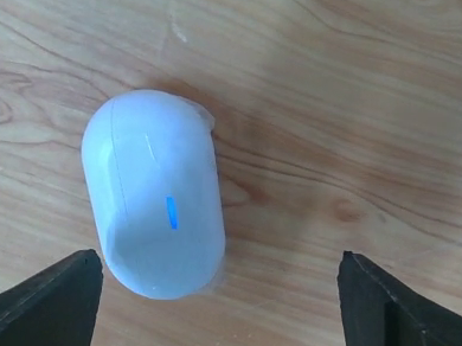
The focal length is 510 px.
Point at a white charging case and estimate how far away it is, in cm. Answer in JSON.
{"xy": [148, 162], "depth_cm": 14.5}
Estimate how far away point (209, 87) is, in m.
0.157
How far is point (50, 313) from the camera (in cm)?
11.1
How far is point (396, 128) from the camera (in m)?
0.154
